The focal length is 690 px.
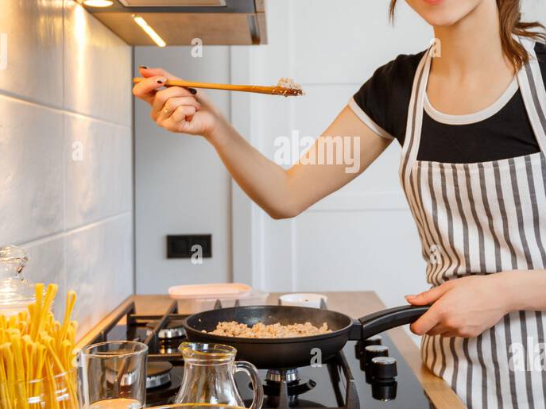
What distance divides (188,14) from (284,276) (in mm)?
1123

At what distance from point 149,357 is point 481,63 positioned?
2.55 ft

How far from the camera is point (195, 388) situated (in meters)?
0.86

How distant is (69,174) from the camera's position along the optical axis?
1.47 metres

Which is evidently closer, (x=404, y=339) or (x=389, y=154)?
(x=404, y=339)

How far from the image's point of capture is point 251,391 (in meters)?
1.09

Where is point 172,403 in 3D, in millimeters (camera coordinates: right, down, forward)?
(-145, 287, 1017)

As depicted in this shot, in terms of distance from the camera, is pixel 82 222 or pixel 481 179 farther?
pixel 82 222

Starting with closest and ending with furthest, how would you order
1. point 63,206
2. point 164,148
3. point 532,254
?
point 532,254, point 63,206, point 164,148

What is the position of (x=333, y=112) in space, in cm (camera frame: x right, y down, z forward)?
(21, -32, 240)

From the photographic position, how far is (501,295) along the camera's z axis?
989mm

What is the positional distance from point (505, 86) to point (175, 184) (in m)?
1.38

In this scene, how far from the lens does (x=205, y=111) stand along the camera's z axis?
1191mm

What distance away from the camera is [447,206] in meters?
1.14

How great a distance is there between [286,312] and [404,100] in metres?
0.46

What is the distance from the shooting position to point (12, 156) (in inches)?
43.9

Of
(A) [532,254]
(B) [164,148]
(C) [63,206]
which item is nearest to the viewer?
(A) [532,254]

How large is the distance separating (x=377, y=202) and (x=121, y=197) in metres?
0.88

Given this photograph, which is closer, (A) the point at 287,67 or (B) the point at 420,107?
(B) the point at 420,107

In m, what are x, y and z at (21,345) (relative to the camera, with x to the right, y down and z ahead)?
(-0.26, 0.15, 0.74)

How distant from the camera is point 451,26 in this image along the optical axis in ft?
3.68

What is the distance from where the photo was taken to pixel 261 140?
2.42m

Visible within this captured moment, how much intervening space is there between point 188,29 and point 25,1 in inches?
25.1
